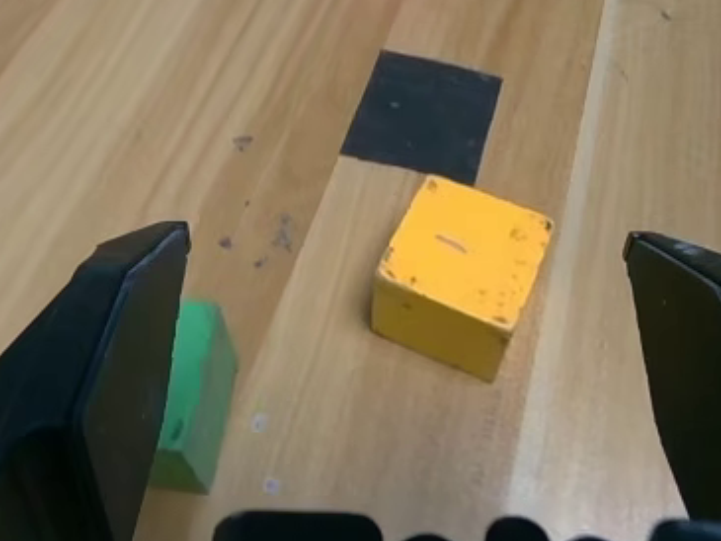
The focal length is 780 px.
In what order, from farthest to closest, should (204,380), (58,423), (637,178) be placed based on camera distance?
(637,178)
(204,380)
(58,423)

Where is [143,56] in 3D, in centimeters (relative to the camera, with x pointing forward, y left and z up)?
(29.8, 8.5, 8.4)

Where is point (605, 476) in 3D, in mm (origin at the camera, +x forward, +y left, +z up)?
(214, -66, -56)

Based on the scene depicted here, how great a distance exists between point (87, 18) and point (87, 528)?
270 millimetres

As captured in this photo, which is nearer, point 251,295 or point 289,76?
point 251,295

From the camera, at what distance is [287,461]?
0.218 meters

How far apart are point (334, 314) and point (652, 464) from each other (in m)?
0.099

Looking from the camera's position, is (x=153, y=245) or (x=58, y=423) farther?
(x=153, y=245)

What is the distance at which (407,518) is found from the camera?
0.686 feet

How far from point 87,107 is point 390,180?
11.6cm

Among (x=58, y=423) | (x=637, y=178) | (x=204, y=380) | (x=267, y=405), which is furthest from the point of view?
(x=637, y=178)

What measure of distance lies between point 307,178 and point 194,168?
0.131 feet

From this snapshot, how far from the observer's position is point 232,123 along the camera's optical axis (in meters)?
0.280

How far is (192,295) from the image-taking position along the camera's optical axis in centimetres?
24.4

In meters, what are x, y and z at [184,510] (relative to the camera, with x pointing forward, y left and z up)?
(0.211, 0.047, -0.064)

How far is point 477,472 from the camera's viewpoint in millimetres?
215

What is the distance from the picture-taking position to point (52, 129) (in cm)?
27.9

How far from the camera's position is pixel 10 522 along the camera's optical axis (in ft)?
0.244

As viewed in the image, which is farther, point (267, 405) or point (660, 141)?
point (660, 141)

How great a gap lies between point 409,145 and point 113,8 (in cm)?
14.0

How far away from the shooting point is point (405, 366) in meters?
0.232

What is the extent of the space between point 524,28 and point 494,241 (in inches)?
5.18

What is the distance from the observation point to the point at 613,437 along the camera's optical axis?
0.220m
